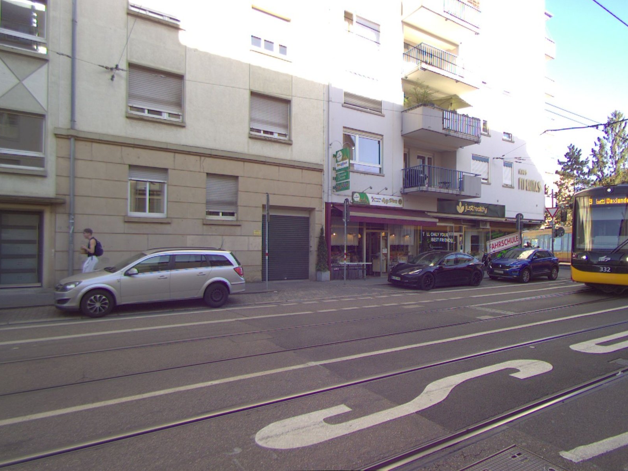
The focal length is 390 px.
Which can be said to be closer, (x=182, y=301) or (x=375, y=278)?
(x=182, y=301)

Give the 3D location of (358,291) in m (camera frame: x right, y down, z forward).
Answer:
(1.51, 1.84, 13.07)

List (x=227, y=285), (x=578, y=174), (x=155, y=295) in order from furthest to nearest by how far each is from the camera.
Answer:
(x=578, y=174)
(x=227, y=285)
(x=155, y=295)

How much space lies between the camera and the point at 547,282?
15.2 meters

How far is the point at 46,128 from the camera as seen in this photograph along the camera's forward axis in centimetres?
1198

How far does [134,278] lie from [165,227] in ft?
14.1

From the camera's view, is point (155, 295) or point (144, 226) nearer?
point (155, 295)

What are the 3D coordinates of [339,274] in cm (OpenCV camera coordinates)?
(118, 171, 1757)

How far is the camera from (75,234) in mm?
12307

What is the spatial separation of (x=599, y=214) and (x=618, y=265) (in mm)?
1837

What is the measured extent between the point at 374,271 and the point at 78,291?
1361cm

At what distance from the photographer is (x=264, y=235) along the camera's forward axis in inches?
620

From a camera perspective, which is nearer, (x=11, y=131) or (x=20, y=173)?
(x=20, y=173)

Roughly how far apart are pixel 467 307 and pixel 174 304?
7349mm

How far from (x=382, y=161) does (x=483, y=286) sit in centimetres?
735

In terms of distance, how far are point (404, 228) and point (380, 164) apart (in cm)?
372

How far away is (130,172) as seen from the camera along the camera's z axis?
1323 cm

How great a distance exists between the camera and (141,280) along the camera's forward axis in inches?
376

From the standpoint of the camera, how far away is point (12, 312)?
362 inches

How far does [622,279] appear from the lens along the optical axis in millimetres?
11205

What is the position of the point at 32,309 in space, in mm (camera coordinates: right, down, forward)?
(-6536, 1652, 9455)

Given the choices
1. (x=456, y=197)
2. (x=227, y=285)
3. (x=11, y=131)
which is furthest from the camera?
(x=456, y=197)

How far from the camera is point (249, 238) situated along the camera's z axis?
15.1 m
